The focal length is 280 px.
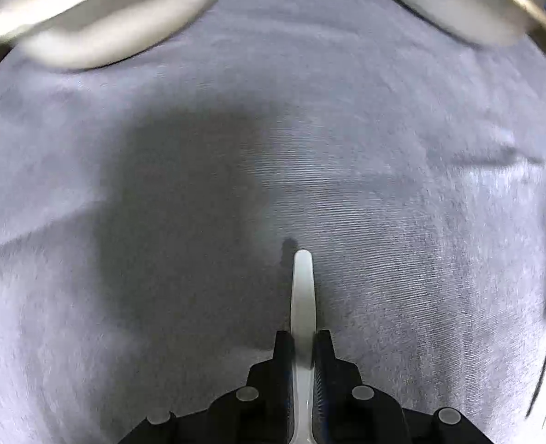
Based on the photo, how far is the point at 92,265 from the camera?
0.156 m

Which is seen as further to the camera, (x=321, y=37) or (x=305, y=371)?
(x=321, y=37)

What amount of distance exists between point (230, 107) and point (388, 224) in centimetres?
13.4

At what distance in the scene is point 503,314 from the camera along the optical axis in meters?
0.175

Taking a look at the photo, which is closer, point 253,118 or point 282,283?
point 282,283

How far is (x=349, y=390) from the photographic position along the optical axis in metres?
0.071

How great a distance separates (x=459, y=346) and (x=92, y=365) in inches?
10.47

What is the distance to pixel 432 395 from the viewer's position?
15.7 centimetres

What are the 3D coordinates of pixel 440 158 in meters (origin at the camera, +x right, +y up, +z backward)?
(0.131, 0.056, -0.195)

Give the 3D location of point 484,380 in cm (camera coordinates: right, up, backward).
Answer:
(18.0, -12.8, -16.2)

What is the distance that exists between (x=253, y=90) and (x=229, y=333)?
16.4 centimetres

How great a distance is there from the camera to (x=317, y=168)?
182mm

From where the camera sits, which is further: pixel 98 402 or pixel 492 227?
pixel 492 227

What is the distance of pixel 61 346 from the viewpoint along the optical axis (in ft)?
0.464

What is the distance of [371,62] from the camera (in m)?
0.208

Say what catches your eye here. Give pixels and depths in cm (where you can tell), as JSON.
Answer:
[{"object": "grey cloth", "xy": [345, 134], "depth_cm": 18.9}, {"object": "bowl", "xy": [105, 19]}, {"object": "basin", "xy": [460, 0]}, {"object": "white plastic spoon", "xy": [302, 300], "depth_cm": 14.1}]

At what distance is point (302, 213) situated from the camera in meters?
0.175
